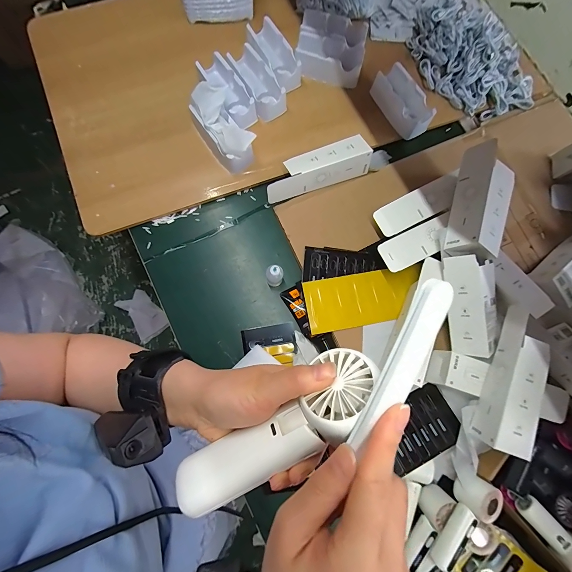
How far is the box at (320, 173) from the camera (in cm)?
63.3
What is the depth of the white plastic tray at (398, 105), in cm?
69.7
